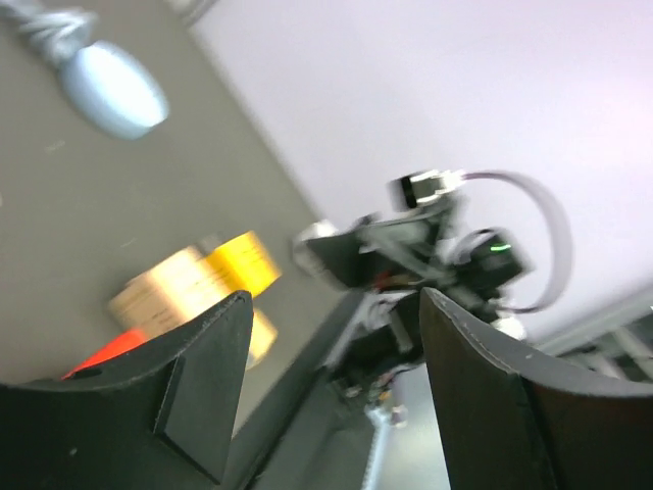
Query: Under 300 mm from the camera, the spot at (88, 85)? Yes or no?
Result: No
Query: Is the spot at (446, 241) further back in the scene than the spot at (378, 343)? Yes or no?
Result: No
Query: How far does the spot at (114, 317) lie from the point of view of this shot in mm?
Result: 307
